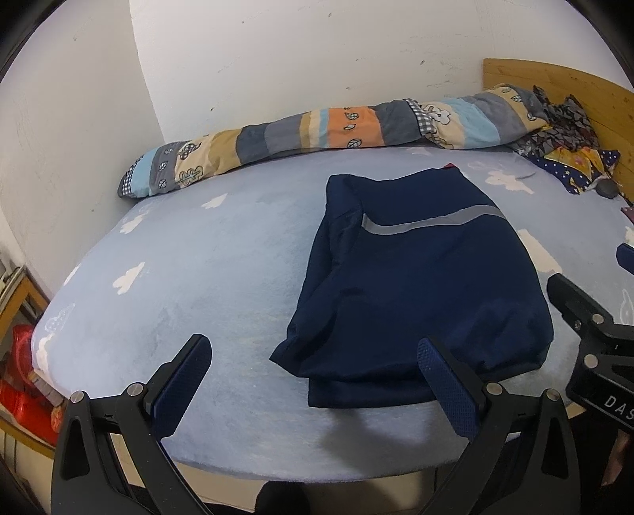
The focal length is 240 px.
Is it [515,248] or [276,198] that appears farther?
[276,198]

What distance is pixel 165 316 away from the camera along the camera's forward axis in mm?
293

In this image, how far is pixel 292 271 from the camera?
316 mm

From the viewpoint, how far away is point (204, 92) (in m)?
0.971

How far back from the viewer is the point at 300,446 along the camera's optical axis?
0.155m

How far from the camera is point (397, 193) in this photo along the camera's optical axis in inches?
13.03

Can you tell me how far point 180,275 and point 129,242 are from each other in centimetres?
36.7

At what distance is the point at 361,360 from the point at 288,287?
144 mm

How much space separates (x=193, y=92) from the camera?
3.139 ft

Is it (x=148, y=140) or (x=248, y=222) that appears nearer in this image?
(x=248, y=222)

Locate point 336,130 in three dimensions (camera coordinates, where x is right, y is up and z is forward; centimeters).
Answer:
(6.5, 41.9, 67.5)

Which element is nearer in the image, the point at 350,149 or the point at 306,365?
the point at 306,365

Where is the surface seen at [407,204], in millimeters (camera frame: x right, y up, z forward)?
(126, 82, 309)

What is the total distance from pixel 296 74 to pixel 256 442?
136.2cm

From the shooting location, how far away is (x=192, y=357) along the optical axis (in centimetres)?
8.5

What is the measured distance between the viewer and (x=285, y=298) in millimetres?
281

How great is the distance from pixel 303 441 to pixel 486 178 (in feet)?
1.974

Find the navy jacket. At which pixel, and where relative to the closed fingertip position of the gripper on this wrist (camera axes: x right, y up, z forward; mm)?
(420, 285), offset (97, 15, 80)

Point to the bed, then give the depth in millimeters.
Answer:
(198,253), 402 millimeters
